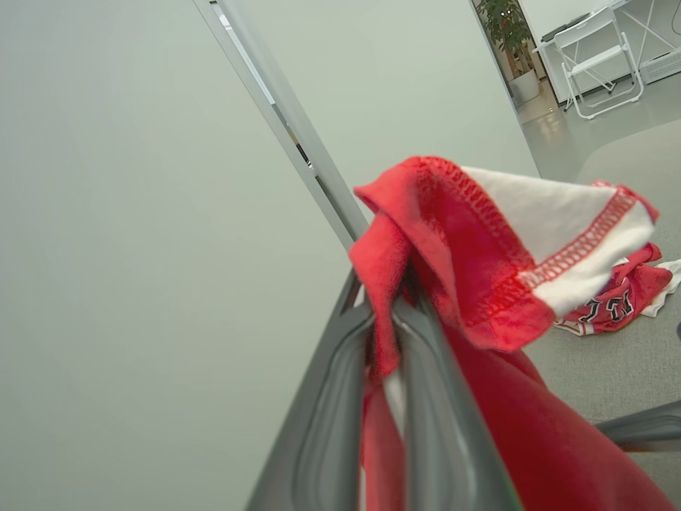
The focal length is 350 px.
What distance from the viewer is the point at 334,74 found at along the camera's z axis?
670mm

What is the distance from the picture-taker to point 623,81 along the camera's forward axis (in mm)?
2385

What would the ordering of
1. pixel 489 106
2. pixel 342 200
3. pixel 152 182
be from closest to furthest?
pixel 152 182 → pixel 342 200 → pixel 489 106

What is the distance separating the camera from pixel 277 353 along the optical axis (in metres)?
0.541

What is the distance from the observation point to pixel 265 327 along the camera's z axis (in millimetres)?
535

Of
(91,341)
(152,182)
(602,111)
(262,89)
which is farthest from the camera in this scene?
(602,111)

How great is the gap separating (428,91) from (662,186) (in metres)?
0.553

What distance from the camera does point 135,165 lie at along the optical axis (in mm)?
455

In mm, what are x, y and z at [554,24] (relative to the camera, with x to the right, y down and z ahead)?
(1655, -1800, 2466)

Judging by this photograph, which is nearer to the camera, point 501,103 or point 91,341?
point 91,341

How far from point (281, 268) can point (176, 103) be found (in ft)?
0.909

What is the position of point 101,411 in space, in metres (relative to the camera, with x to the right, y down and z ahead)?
(-0.263, 0.173, 0.403)

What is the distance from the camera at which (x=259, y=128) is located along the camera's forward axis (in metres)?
0.571

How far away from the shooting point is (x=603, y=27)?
2127mm

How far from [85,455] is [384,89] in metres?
0.780

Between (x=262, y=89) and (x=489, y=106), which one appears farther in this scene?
(x=489, y=106)

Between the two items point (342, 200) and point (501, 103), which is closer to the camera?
point (342, 200)

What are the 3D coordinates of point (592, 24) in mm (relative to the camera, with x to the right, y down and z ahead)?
(1719, -1585, 2131)

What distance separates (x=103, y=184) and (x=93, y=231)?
2.27 inches

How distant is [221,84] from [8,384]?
0.453 meters

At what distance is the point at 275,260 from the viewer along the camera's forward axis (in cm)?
56.0

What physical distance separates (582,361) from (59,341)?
620 millimetres

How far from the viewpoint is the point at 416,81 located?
2.702ft
